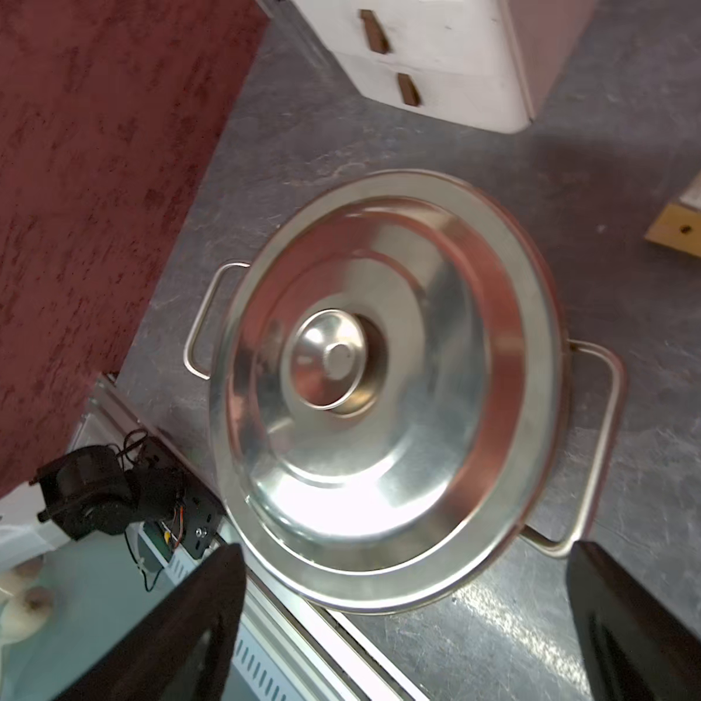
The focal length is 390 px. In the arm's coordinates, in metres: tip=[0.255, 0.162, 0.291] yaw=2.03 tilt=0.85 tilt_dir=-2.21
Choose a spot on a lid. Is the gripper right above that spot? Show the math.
Lid: pixel (389, 363)
Going straight down, the gripper lands at: (512, 514)
Error right in the image ≈ -0.058 m
Error up in the image ≈ 0.074 m
Image right, in the arm's axes = (cos(yaw), sin(yaw)) = (cos(2.03), sin(2.03)) = (-0.443, 0.896)
Image up, in the arm's axes = (-sin(yaw), cos(yaw)) = (-0.896, -0.443)
Move = error right * image right + error up * image up = -0.058 * (-0.443, 0.896) + 0.074 * (-0.896, -0.443) = (-0.041, -0.085) m
Goal = tip + move = (0.255, 0.162) + (-0.041, -0.085) = (0.214, 0.077) m
Length of the move = sqrt((-0.041)^2 + (-0.085)^2) = 0.094 m
Lined up (within 0.02 m)? 0.094 >= 0.02, so no
